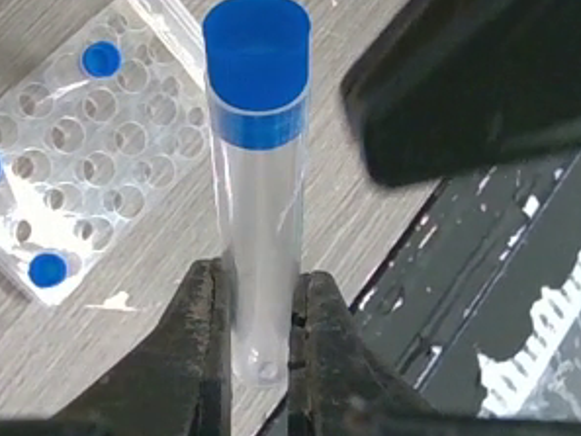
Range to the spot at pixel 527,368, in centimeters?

51 cm

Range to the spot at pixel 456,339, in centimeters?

48 cm

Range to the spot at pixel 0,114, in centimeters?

36 cm

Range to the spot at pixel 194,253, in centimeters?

41 cm

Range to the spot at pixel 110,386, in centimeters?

9 cm

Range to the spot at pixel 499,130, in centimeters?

8 cm

